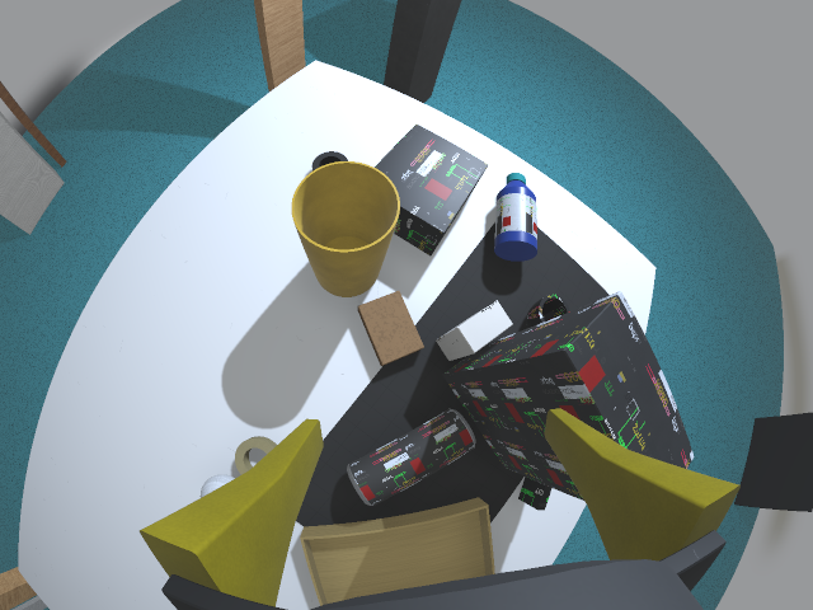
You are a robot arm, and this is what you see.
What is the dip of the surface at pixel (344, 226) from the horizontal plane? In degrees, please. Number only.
88

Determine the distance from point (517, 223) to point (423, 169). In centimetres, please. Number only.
14

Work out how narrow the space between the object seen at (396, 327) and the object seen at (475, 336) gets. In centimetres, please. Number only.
2

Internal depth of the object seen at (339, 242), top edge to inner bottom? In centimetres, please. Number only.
14

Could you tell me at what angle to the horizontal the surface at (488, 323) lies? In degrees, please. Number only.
0

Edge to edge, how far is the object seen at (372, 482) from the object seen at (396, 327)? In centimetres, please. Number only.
7

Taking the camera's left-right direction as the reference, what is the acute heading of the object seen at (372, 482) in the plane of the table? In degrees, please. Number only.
29

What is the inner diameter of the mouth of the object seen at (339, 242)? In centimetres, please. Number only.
9

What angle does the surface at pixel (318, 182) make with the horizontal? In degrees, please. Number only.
89

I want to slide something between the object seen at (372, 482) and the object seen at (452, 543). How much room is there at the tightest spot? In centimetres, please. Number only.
3

